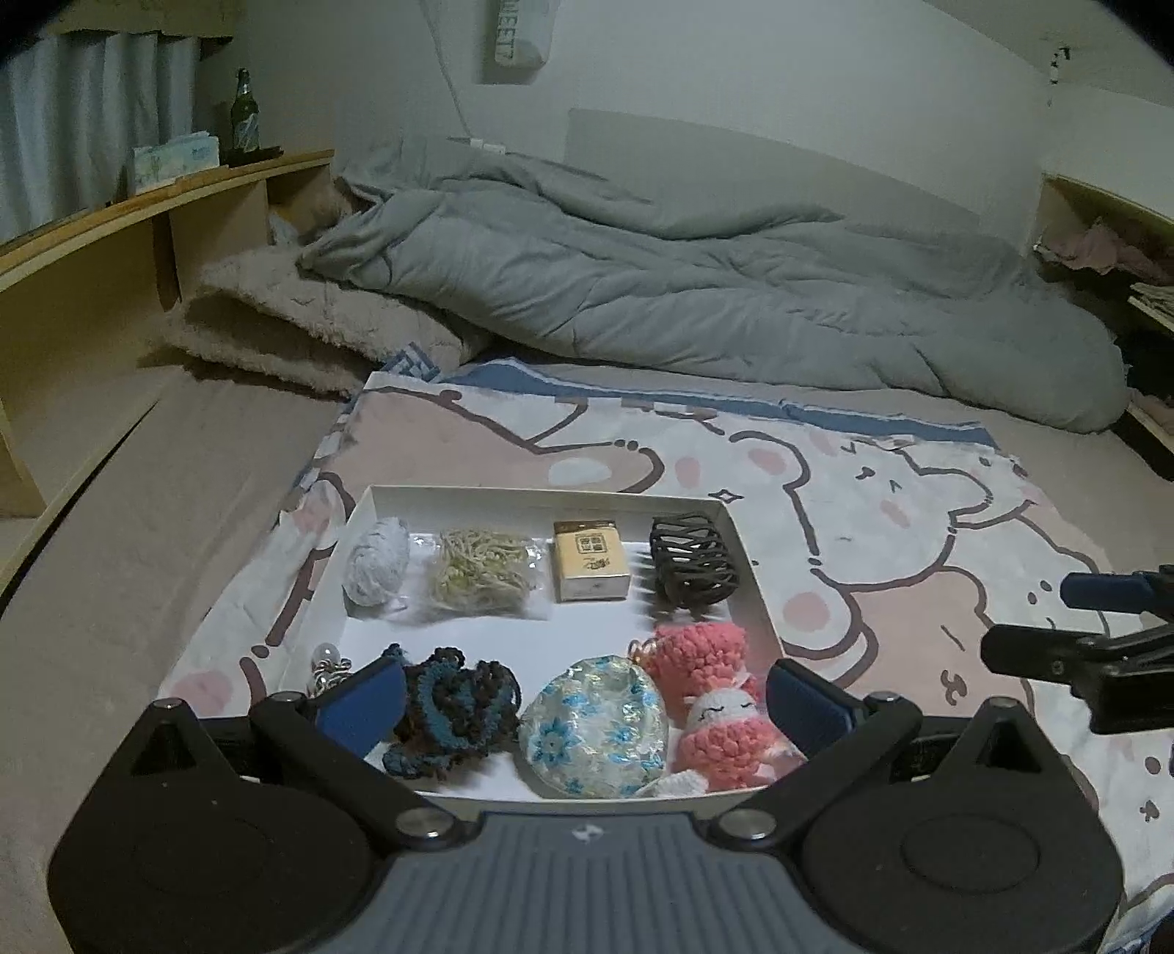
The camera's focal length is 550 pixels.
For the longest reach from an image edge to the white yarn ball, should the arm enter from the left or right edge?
right
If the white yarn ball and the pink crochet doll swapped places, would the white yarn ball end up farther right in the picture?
yes
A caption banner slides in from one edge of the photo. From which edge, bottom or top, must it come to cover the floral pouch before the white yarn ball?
bottom
